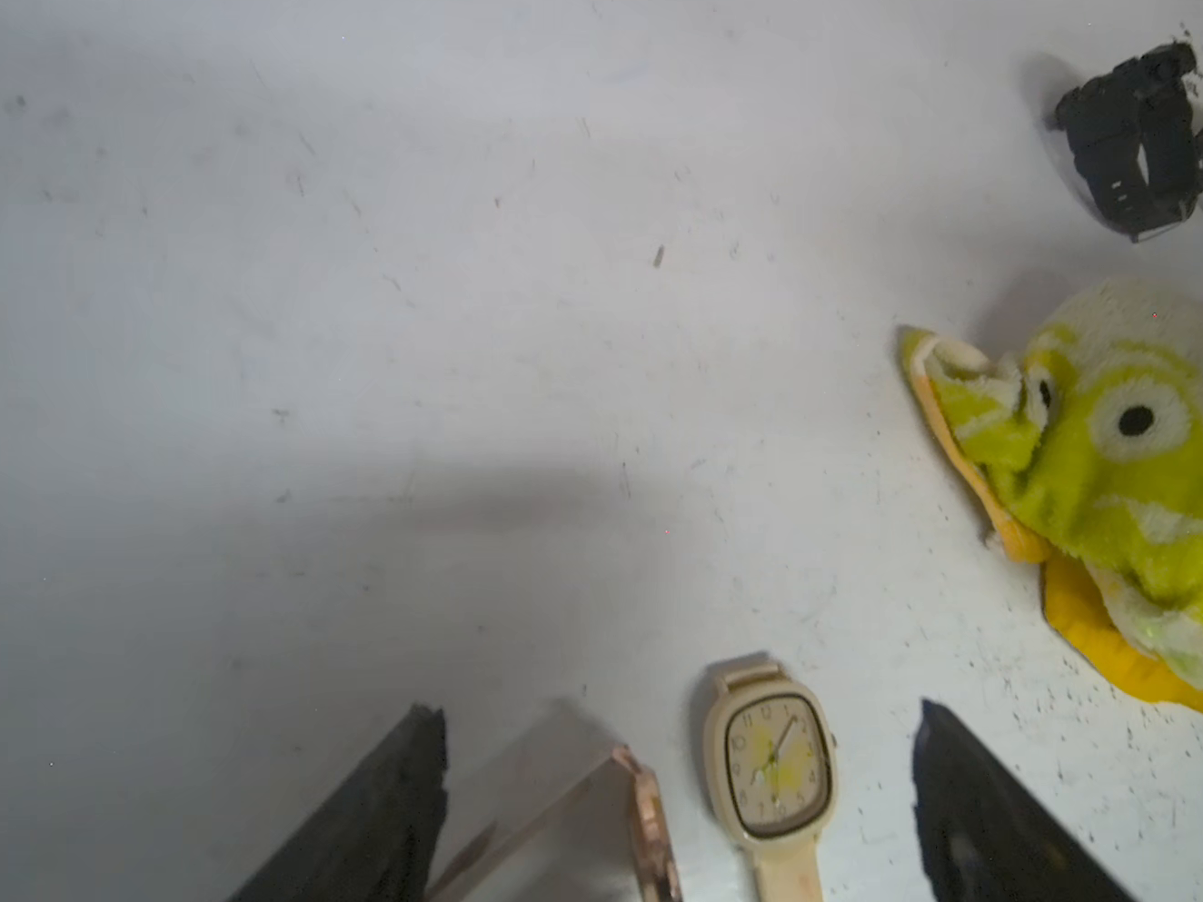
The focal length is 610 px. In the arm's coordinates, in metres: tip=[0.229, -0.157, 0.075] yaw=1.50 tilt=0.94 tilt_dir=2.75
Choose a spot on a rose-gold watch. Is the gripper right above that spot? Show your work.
Rose-gold watch: at (648, 847)
Where the gripper would land: (574, 713)
Error right in the image ≈ 0.009 m
Error up in the image ≈ -0.020 m
Image right, in the arm's axes = (cos(yaw), sin(yaw)) = (cos(1.50), sin(1.50)) = (0.071, 0.997)
Image up, in the arm's axes = (-sin(yaw), cos(yaw)) = (-0.997, 0.071)
Move = error right · image right + error up · image up = 0.009 · (0.071, 0.997) + (-0.020) · (-0.997, 0.071) = (0.021, 0.008) m
New position = tip + move = (0.229, -0.157) + (0.021, 0.008) = (0.250, -0.149) m
Length of the move = √(0.021² + 0.008²) = 0.022 m
Lined up (within 0.02 m)? 0.022 ≥ 0.02, so no
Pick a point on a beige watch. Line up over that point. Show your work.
Beige watch: at (770, 777)
Where the gripper would land: (574, 713)
Error right in the image ≈ 0.048 m
Error up in the image ≈ -0.014 m
Image right, in the arm's axes = (cos(yaw), sin(yaw)) = (cos(1.50), sin(1.50)) = (0.071, 0.997)
Image up, in the arm's axes = (-sin(yaw), cos(yaw)) = (-0.997, 0.071)
Move = error right · image right + error up · image up = 0.048 · (0.071, 0.997) + (-0.014) · (-0.997, 0.071) = (0.017, 0.047) m
New position = tip + move = (0.229, -0.157) + (0.017, 0.047) = (0.246, -0.110) m
Length of the move = √(0.017² + 0.047²) = 0.050 m
Lined up already (within 0.02 m)? 0.050 ≥ 0.02, so no
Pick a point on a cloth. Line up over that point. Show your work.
Cloth: at (1201, 535)
Where the gripper would land: (574, 713)
Error right in the image ≈ 0.152 m
Error up in the image ≈ 0.039 m
Image right, in the arm's axes = (cos(yaw), sin(yaw)) = (cos(1.50), sin(1.50)) = (0.071, 0.997)
Image up, in the arm's axes = (-sin(yaw), cos(yaw)) = (-0.997, 0.071)
Move = error right · image right + error up · image up = 0.152 · (0.071, 0.997) + 0.039 · (-0.997, 0.071) = (-0.028, 0.154) m
New position = tip + move = (0.229, -0.157) + (-0.028, 0.154) = (0.201, -0.003) m
Length of the move = √((-0.028)² + 0.154²) = 0.157 m
Lined up already (within 0.02 m)? 0.157 ≥ 0.02, so no
